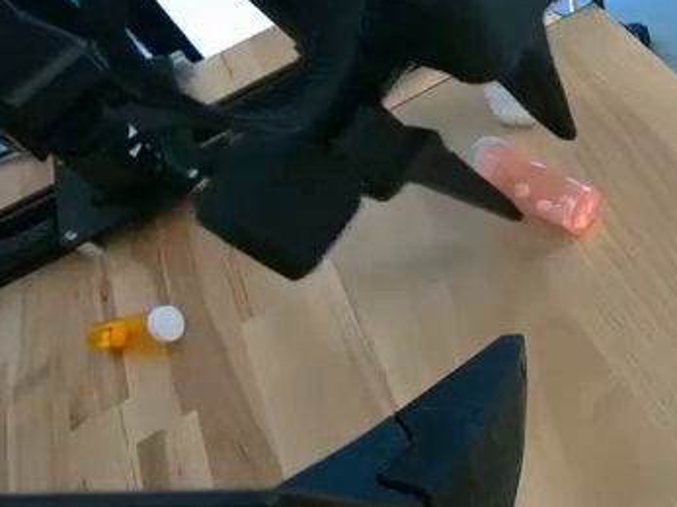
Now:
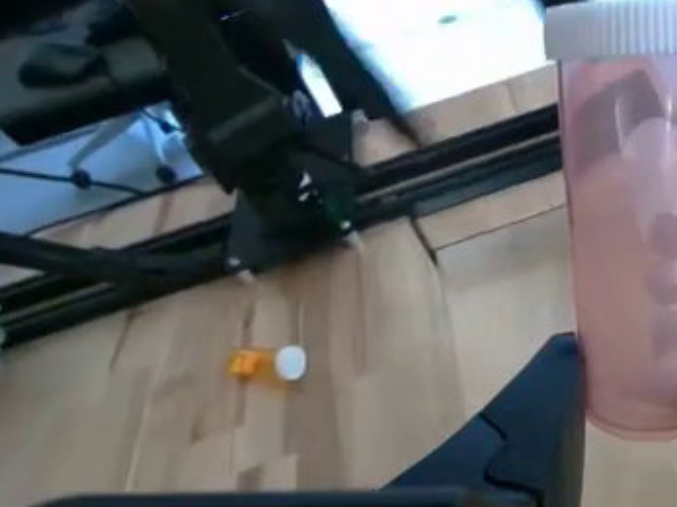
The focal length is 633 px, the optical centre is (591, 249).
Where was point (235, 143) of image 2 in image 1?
[38, 104]
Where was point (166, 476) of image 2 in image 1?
[54, 467]
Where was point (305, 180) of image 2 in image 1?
[132, 133]
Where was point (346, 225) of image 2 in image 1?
[193, 173]
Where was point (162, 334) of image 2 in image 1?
[5, 328]
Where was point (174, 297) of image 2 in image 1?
[8, 287]
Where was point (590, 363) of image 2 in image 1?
moved
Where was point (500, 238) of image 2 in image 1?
hidden
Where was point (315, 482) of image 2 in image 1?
[223, 431]
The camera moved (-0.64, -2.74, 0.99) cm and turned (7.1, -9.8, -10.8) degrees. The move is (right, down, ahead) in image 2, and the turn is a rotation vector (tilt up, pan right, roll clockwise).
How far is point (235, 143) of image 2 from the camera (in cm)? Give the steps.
In image 1: (38, 104)
Lens distortion: too large to triangulate
Depth by eye ~ 50.9 cm
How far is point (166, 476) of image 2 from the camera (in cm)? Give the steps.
In image 1: (54, 467)
Lens distortion: too large to triangulate
Depth by eye ~ 46.0 cm
